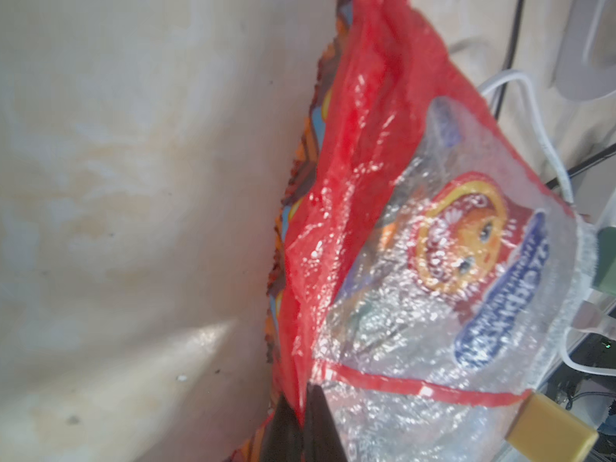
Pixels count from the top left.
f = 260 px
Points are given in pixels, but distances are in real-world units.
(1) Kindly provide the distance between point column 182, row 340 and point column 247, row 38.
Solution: Approximately 9.8 cm.
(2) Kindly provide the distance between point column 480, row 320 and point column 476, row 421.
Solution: Approximately 5.9 cm.
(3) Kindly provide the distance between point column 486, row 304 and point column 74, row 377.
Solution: Approximately 15.0 cm.
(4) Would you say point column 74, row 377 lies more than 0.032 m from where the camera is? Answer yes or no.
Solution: yes
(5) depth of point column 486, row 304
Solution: Looks like 10.8 cm.
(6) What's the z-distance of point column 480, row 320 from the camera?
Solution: Looks like 11.0 cm.
